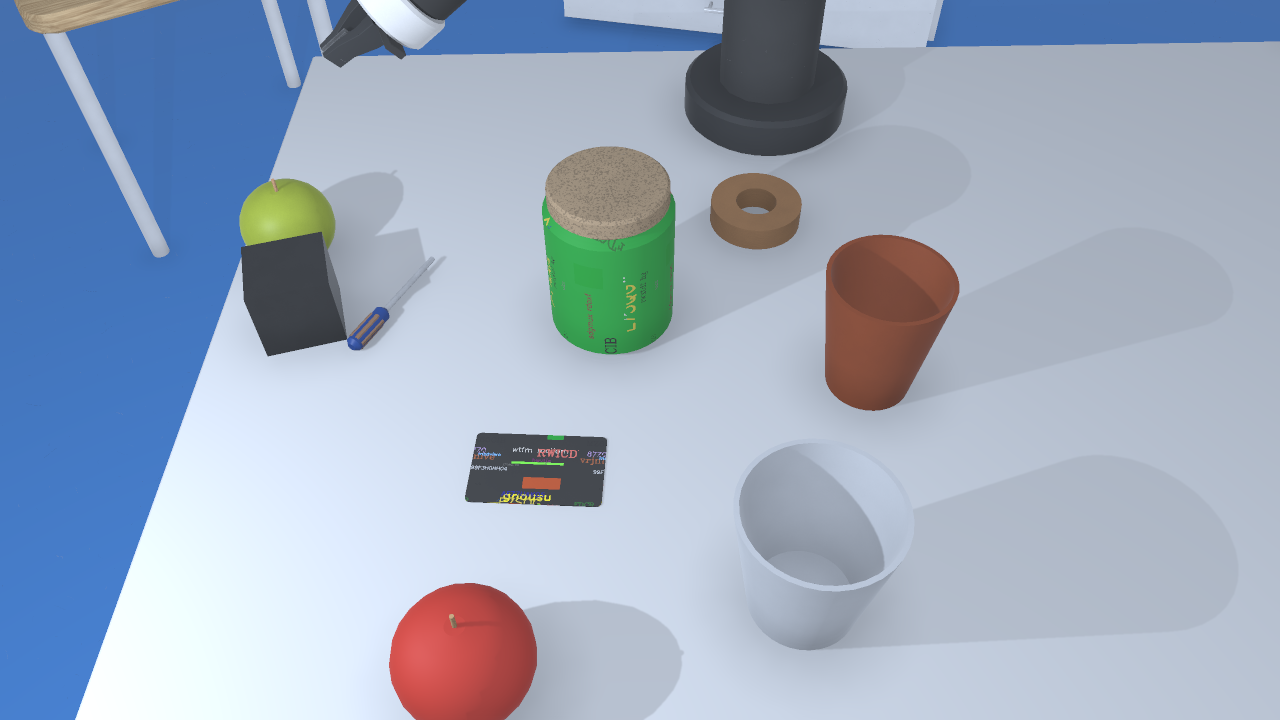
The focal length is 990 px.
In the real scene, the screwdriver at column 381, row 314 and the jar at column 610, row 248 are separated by 19 cm, point to point.
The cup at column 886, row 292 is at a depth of 67 cm.
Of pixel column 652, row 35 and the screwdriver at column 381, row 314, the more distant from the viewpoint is pixel column 652, row 35.
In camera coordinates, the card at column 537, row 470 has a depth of 64 cm.
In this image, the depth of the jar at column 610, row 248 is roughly 62 cm.
